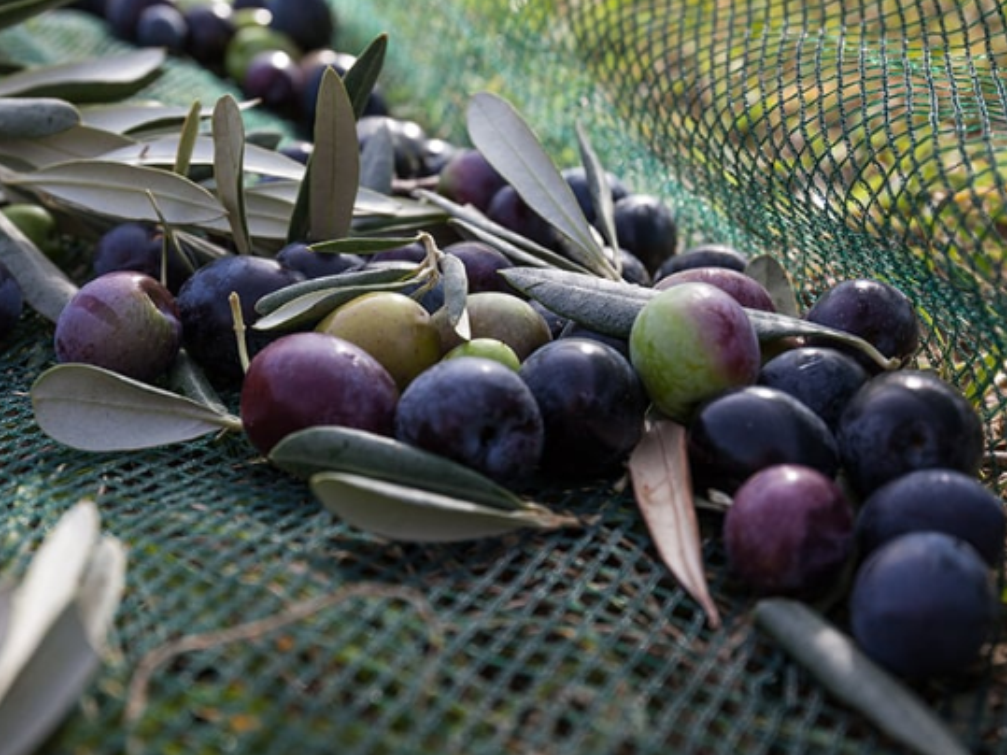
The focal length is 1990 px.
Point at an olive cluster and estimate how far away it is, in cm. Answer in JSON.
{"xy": [202, 21], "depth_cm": 43.9}
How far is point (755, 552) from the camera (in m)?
0.233
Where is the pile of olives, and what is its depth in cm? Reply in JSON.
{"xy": [537, 374], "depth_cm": 25.3}
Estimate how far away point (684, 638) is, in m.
0.230
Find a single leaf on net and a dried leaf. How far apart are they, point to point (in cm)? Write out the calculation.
Single leaf on net: at (21, 0), depth ~ 34.4 cm
Dried leaf: at (423, 511), depth ~ 23.6 cm
Difference in the image plane ~ 10.4 cm
Depth difference = 34.4 - 23.6 = 10.8 cm
Total distance = sqrt(difference in the image plane**2 + depth difference**2) = sqrt(10.4**2 + 10.8**2) = 15.0 cm
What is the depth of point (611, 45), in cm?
36.0
